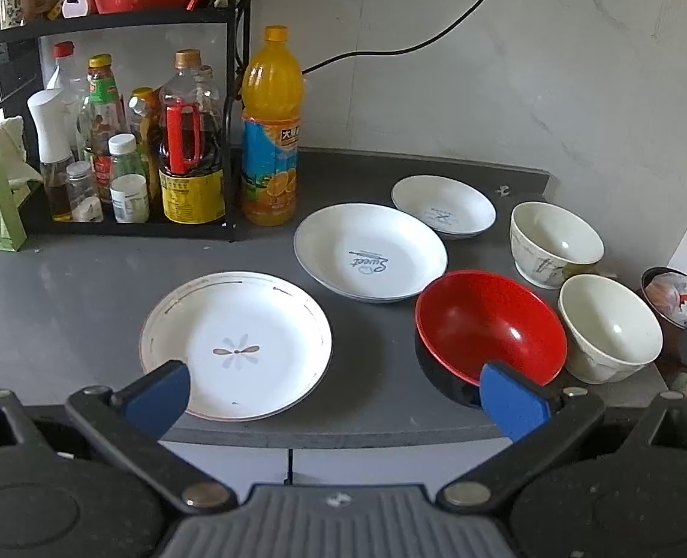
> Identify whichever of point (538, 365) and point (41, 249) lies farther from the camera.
Point (41, 249)
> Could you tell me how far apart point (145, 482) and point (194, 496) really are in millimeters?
11mm
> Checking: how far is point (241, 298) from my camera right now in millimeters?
531mm
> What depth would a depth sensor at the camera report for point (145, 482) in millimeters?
62mm
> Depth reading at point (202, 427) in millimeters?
415mm
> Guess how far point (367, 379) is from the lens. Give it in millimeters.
482mm
